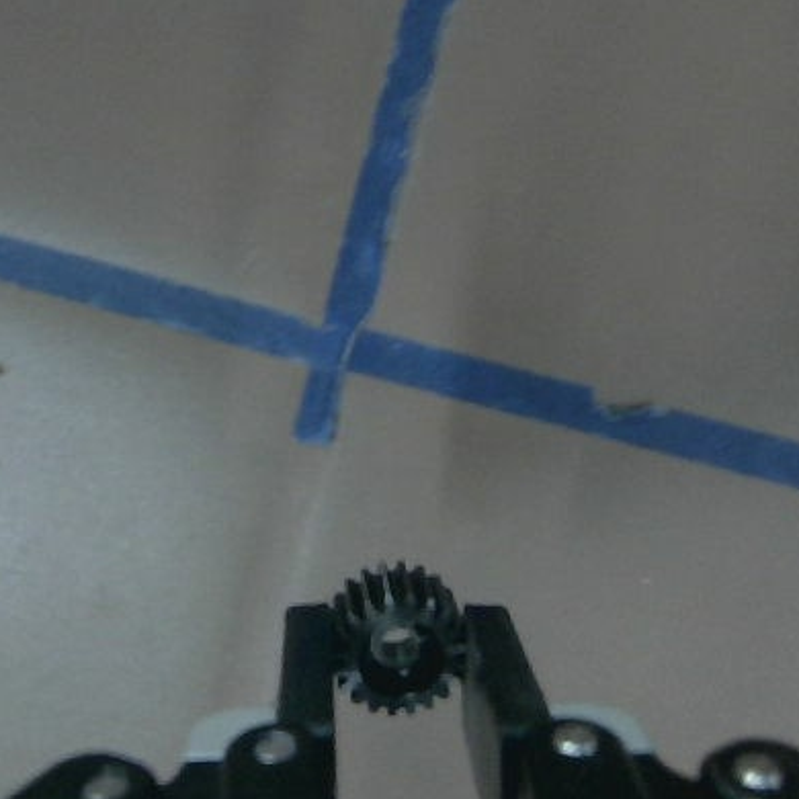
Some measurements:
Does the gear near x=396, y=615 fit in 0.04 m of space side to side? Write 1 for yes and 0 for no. 1
